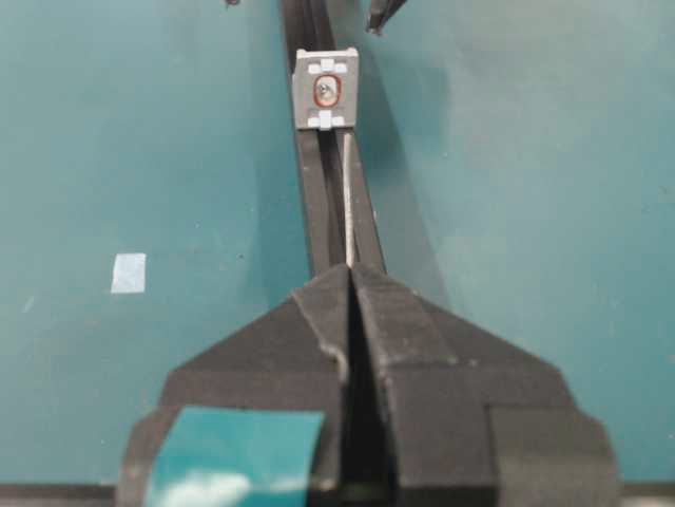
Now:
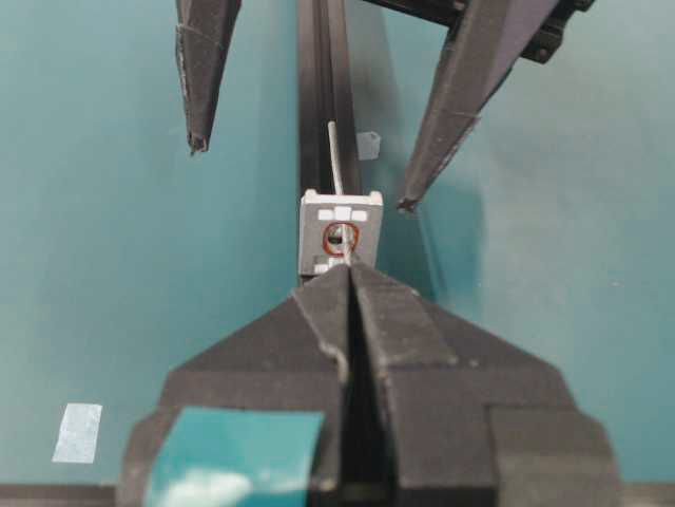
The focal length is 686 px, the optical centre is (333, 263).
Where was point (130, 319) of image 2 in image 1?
[159, 194]
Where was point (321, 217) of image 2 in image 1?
[310, 70]
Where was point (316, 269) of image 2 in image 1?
[310, 122]
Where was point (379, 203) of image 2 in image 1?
[355, 54]
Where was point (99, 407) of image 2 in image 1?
[144, 255]
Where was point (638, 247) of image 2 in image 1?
[578, 120]
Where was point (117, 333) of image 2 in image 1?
[150, 204]
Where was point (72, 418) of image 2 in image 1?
[122, 264]
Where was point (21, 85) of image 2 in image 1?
[41, 30]
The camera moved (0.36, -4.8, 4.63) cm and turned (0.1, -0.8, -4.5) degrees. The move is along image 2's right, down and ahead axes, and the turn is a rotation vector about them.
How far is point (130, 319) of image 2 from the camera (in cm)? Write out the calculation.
Match in image 1: (159, 194)
Lens distortion: small
Without the rotation = (159, 194) rotated by (-0.1, 0.8, 4.5) degrees = (175, 182)
Disparity in y = 182 - 319 = -137 px
Pixels from centre = 182 - 263 = -81 px
Depth = (focal length * move down - pixels from centre * move ahead) / disparity = (686 * (-4.8) - (-81) * 4.63) / (-137) = (-3292.8 - (-375.03)) / (-137) = -2917.77 / (-137) = 21.3 cm
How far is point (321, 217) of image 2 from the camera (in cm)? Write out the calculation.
Match in image 1: (310, 70)
Lens distortion: small
Without the rotation = (310, 70) rotated by (-0.1, 0.8, 4.5) degrees = (335, 70)
Disparity in y = 70 - 217 = -147 px
Pixels from centre = 70 - 263 = -193 px
Depth = (focal length * move down - pixels from centre * move ahead) / disparity = (686 * (-4.8) - (-193) * 4.63) / (-147) = (-3292.8 - (-893.59)) / (-147) = -2399.21 / (-147) = 16.3 cm
